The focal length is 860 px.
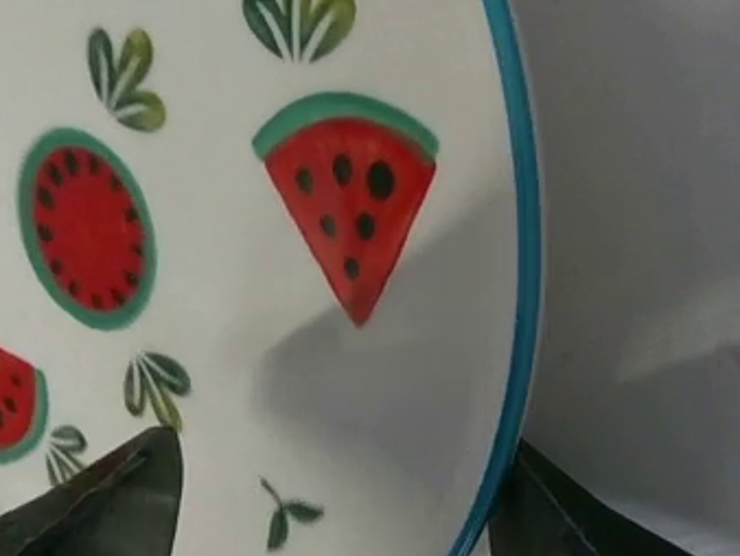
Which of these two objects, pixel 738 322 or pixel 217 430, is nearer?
pixel 738 322

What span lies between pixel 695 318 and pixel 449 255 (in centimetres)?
3.8

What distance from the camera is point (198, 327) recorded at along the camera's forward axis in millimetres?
173

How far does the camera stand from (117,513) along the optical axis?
111mm

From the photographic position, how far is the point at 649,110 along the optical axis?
0.117m

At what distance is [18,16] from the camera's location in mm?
174

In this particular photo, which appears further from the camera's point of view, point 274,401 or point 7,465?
point 7,465

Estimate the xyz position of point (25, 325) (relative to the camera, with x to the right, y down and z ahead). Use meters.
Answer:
(-0.082, 0.011, 0.203)

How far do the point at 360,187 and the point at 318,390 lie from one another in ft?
0.134

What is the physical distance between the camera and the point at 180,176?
0.163 meters

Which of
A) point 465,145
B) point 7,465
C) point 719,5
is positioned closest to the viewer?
point 719,5

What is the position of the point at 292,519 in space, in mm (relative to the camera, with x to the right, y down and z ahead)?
(-16, 49, 172)

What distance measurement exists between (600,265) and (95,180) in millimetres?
104

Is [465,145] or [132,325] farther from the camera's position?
[132,325]

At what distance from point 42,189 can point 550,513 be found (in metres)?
0.133

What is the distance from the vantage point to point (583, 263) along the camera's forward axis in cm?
12.9

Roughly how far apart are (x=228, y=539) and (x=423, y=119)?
0.340ft

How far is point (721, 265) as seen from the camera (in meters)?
0.118

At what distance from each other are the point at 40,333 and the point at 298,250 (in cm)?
8.3

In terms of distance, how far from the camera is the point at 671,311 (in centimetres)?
12.4

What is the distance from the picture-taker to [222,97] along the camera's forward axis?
5.99 inches

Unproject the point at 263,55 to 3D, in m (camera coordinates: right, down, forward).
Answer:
(-0.018, -0.037, 0.145)

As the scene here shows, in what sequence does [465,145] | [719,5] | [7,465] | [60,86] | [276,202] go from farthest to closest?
[7,465] > [60,86] > [276,202] > [465,145] > [719,5]
